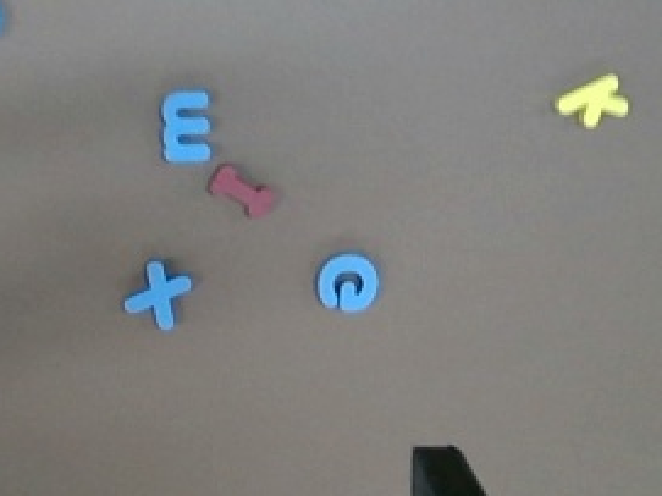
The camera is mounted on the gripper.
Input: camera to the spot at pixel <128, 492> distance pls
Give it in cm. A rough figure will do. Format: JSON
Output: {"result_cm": 54}
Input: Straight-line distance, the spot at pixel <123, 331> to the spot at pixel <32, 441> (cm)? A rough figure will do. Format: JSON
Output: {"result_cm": 8}
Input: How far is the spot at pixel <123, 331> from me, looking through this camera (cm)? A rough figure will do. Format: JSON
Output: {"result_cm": 52}
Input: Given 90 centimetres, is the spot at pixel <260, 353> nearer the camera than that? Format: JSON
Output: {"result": true}
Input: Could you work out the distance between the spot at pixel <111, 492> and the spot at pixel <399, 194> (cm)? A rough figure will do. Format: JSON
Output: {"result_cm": 23}
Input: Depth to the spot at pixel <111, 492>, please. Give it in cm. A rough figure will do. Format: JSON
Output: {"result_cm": 54}
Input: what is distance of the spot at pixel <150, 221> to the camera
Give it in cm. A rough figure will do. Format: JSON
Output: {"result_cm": 50}
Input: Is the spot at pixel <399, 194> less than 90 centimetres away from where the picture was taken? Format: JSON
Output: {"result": true}
